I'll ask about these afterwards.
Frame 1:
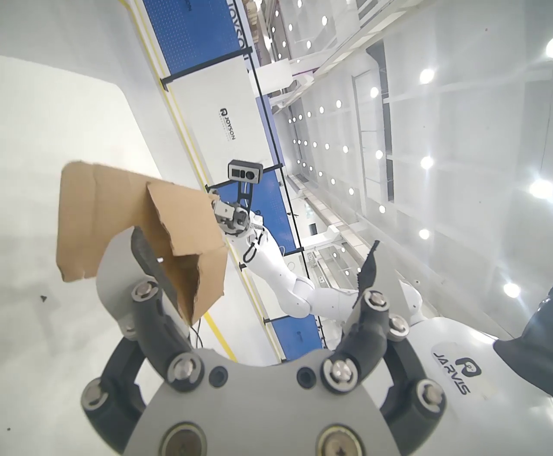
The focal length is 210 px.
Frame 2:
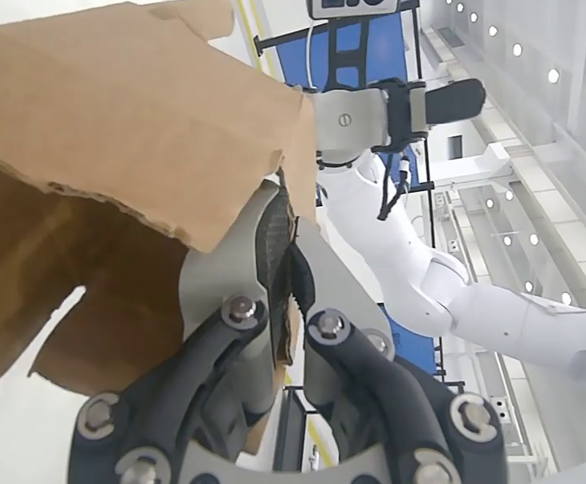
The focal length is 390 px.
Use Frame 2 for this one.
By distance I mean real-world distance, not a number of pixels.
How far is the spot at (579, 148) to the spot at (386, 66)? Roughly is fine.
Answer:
4.4 meters.
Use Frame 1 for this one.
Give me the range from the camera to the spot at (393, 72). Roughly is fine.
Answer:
4.1 meters.
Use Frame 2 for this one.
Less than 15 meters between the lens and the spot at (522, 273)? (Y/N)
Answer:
Y.
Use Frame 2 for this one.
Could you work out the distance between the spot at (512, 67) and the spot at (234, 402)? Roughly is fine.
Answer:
8.0 meters.
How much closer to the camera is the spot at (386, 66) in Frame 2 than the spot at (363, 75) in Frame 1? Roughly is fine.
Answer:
2.1 meters.
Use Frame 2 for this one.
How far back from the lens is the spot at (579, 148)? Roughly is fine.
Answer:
5.5 meters.
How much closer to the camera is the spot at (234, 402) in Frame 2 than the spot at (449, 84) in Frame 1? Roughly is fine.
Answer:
3.2 meters.
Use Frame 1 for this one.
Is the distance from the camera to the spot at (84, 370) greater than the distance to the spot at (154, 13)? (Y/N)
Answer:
N.
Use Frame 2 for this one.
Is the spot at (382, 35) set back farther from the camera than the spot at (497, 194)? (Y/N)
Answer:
N.
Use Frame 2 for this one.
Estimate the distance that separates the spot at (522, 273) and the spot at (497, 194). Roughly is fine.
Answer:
1.5 meters.
